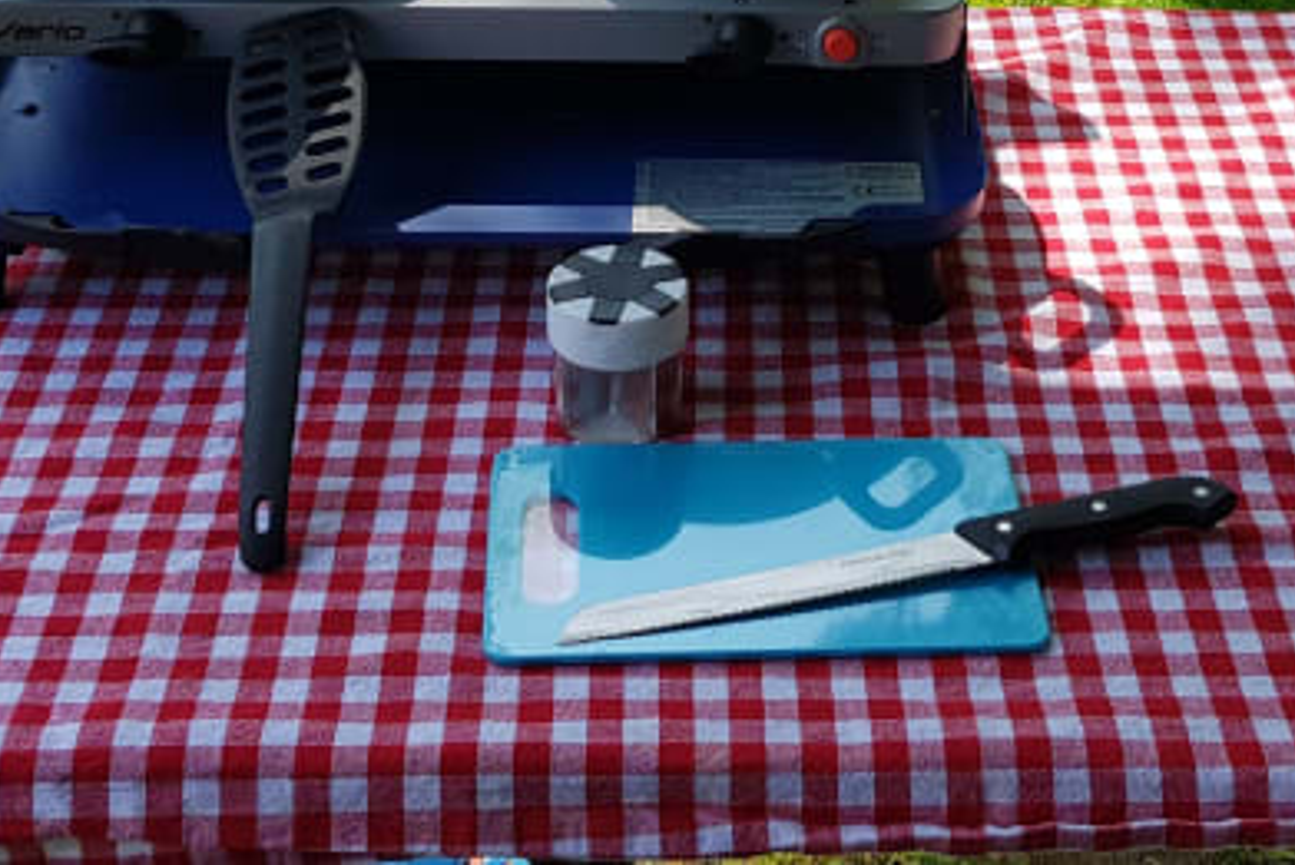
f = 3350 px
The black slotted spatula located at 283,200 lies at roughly 58.4 in from the camera.
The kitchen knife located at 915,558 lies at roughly 57.4 in from the camera.
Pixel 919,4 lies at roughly 61.4 in from the camera.
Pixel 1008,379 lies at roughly 62.9 in from the camera.
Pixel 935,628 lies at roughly 56.5 in from the camera.
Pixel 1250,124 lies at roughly 71.8 in from the camera.
